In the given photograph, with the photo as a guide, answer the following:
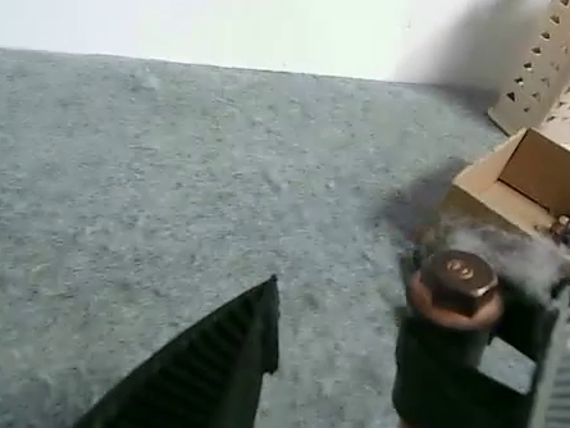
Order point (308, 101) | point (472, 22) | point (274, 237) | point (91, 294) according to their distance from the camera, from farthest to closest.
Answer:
1. point (472, 22)
2. point (308, 101)
3. point (274, 237)
4. point (91, 294)

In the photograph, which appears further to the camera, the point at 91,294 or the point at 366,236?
the point at 366,236

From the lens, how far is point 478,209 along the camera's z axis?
0.326 metres

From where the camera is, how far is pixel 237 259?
0.284 metres

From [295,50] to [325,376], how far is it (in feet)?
1.125

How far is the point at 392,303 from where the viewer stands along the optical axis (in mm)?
292

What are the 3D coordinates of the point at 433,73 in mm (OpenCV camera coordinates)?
(156, -147, 596)

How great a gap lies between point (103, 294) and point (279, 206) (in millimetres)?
112

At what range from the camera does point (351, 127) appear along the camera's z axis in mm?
412

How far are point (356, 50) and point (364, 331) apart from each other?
348mm

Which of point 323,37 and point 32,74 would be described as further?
point 323,37

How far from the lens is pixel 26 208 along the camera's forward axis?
0.271 m

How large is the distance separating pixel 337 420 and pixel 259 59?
339mm

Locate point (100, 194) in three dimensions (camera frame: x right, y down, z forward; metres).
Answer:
(-0.091, -0.010, 0.291)

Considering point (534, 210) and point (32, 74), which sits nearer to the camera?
point (32, 74)

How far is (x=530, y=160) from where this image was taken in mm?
425

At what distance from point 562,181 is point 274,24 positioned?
0.266 meters

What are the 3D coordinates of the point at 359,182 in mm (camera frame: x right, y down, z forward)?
(47, -20, 363)

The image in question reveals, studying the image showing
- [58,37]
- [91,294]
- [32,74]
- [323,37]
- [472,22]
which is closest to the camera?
[91,294]

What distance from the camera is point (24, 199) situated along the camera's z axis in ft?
0.903

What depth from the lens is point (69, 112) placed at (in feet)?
1.093

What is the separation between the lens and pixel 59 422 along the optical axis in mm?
204

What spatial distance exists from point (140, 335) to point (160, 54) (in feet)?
0.781
